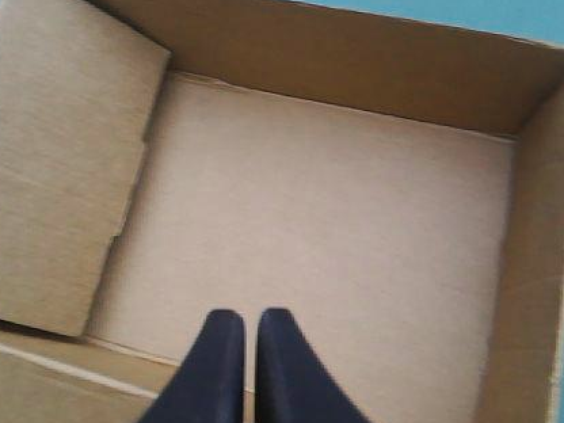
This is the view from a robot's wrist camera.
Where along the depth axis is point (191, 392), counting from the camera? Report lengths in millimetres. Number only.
89
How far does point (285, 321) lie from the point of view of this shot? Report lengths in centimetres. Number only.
11.4
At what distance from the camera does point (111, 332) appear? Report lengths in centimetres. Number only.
38.0
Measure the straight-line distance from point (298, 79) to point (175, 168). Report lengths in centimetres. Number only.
9.2
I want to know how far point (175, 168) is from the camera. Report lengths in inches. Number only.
15.8
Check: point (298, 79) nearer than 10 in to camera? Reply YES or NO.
NO
